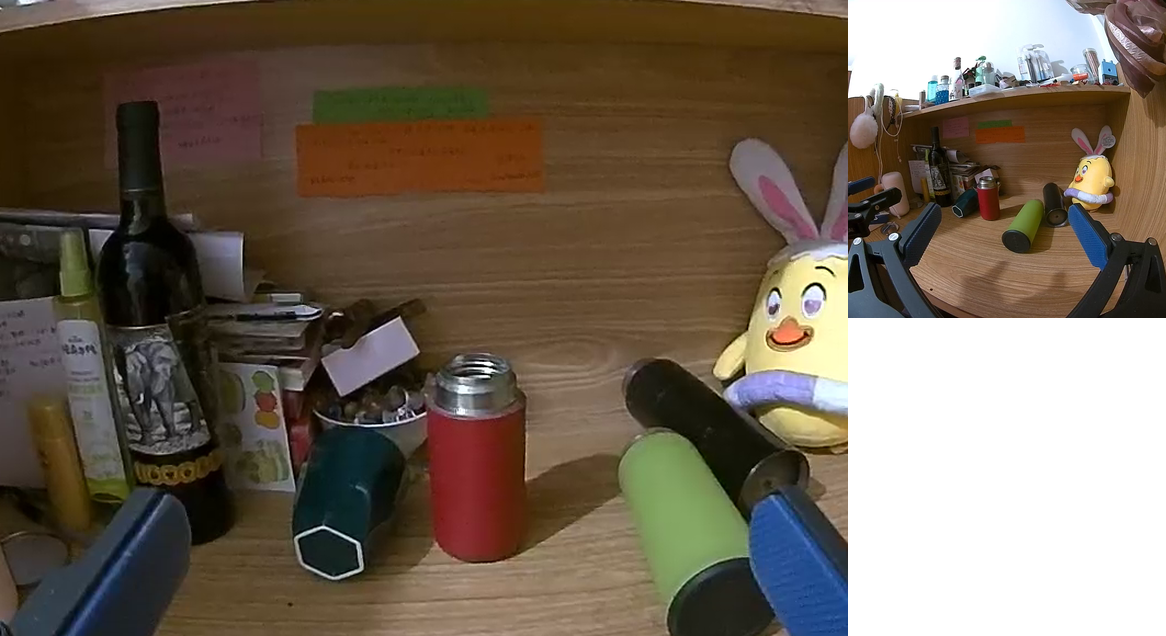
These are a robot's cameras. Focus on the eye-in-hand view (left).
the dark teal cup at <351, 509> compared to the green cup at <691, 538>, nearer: the green cup
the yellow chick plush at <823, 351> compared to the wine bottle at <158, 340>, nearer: the wine bottle
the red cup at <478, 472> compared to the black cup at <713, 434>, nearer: the red cup
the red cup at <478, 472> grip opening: 6.0 centimeters
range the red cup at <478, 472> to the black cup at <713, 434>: 19.2 centimeters
